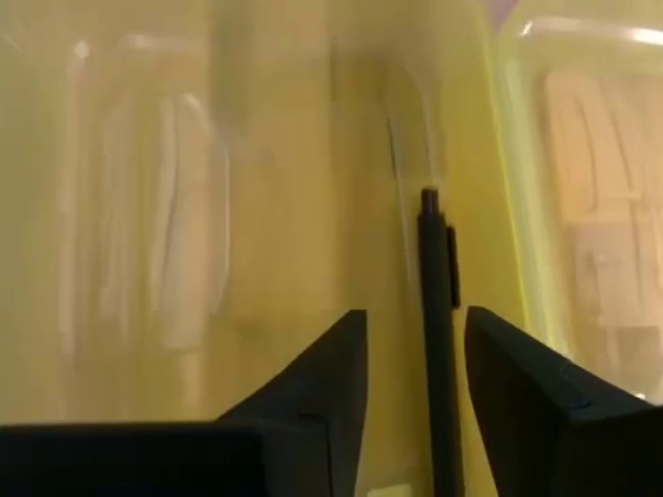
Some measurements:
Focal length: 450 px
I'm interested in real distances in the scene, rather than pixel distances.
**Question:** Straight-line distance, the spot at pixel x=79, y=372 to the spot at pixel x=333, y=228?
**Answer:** approx 0.094 meters

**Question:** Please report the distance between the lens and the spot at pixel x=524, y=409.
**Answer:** The spot at pixel x=524, y=409 sits about 0.067 meters away.

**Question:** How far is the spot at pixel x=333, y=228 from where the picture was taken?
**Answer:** About 0.160 meters from the camera.

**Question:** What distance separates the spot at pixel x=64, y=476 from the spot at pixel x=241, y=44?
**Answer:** I'd say 0.165 meters.

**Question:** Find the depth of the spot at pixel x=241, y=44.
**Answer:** Estimated at 0.172 meters.

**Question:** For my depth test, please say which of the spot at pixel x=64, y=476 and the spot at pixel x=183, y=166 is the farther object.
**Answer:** Probably the spot at pixel x=183, y=166.

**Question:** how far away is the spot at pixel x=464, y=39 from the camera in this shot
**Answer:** I'd say 0.177 meters.

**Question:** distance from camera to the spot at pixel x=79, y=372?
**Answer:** 0.148 meters or so.

